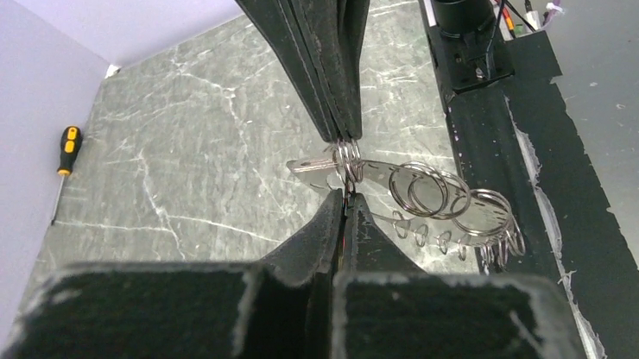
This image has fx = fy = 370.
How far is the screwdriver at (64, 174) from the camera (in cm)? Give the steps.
Real size ≈ 17.9 cm
Endpoints: (55, 219), (74, 126)
Size in the image = √((74 − 55)² + (219 − 126)²) = 95 px
Depth = focal length × real size / size in the image = 370 × 17.9 / 95 = 69.7 cm
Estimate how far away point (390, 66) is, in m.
0.491
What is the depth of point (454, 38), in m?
0.450
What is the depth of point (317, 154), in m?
0.474
